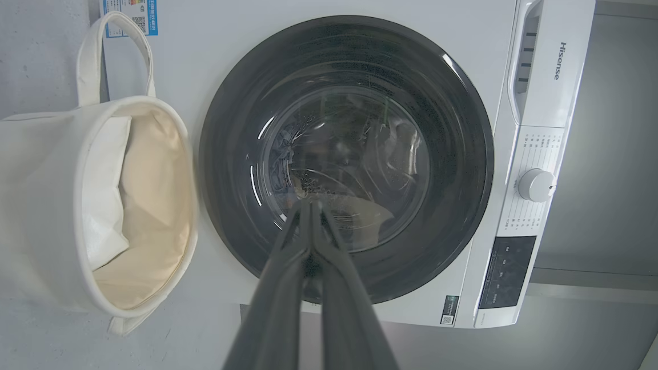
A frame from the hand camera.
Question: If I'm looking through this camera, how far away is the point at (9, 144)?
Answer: 26.7 cm.

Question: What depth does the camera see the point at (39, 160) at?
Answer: 26.3 cm.

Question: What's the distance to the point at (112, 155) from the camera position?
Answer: 45.5 cm.

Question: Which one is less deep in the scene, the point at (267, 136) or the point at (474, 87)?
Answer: The point at (474, 87).

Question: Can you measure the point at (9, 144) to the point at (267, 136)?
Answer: 32.3 cm.

